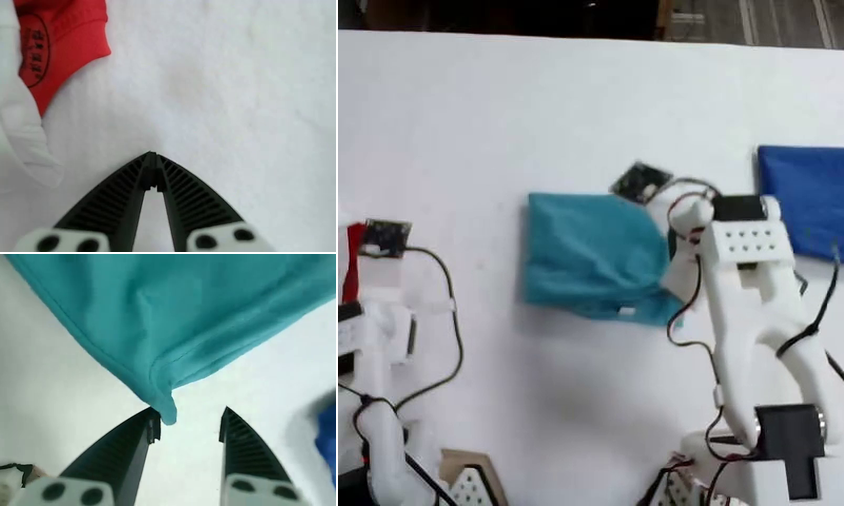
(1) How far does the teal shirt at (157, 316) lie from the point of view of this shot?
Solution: ~5.9 inches.
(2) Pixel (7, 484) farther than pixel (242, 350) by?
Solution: ~1.0 inches.
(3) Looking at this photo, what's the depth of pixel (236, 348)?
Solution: ~6.3 inches.
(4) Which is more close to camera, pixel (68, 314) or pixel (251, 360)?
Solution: Pixel (68, 314).
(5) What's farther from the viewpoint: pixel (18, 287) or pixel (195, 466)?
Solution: Pixel (195, 466).
